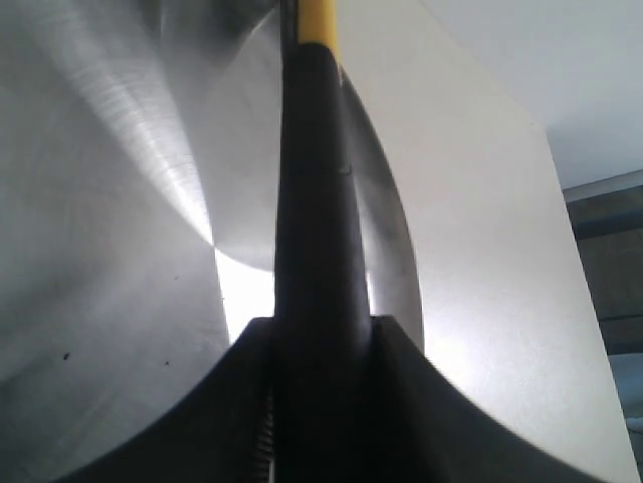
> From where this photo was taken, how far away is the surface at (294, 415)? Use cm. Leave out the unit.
9
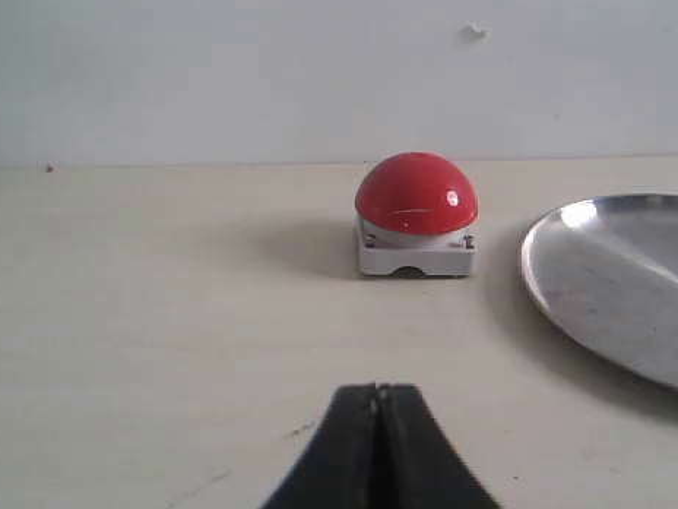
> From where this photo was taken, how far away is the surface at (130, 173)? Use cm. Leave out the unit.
74
